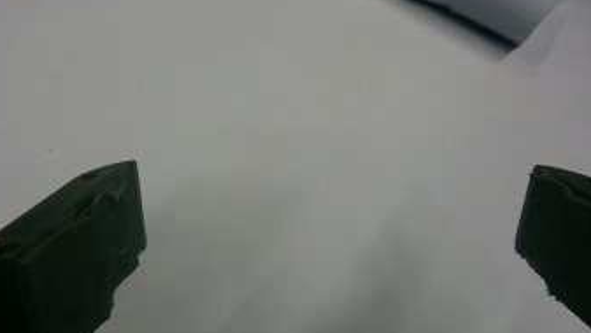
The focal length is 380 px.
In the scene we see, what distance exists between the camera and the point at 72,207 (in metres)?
0.069

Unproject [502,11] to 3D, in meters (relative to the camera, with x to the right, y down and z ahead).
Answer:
(0.133, -0.100, 0.243)

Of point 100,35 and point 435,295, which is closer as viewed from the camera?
point 435,295

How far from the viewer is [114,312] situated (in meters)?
0.129

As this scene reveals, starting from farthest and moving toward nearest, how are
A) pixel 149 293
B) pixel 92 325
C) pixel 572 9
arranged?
pixel 572 9
pixel 149 293
pixel 92 325

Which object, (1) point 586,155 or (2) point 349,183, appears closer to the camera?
(2) point 349,183

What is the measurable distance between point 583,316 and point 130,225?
94 mm

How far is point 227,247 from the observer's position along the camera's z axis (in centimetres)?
14.8

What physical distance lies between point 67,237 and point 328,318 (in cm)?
9.8

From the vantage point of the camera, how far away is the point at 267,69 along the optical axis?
0.698 feet

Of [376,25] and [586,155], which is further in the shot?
[376,25]

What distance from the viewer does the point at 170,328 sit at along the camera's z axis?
5.06 inches

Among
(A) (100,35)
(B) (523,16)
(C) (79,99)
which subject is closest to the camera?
(C) (79,99)

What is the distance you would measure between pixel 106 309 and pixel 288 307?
0.247ft

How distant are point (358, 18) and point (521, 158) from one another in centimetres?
13.5

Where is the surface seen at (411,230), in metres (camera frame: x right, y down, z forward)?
(0.049, 0.027, 0.162)

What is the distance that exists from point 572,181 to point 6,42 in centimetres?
25.4

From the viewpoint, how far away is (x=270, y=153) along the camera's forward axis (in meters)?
0.178

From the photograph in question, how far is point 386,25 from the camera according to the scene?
0.253 m

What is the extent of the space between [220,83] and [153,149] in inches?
2.10

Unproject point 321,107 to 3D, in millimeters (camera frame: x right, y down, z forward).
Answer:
(14, -31, 200)

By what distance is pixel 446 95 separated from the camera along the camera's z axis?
21.8cm

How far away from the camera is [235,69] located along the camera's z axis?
0.688 ft
